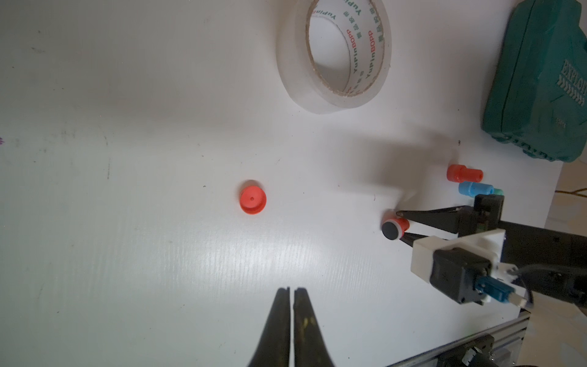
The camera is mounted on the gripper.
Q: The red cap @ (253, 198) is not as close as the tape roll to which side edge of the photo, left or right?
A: right
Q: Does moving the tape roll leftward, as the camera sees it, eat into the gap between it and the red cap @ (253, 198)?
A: yes
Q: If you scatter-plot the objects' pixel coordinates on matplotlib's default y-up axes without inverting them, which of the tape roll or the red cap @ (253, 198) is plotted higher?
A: the red cap
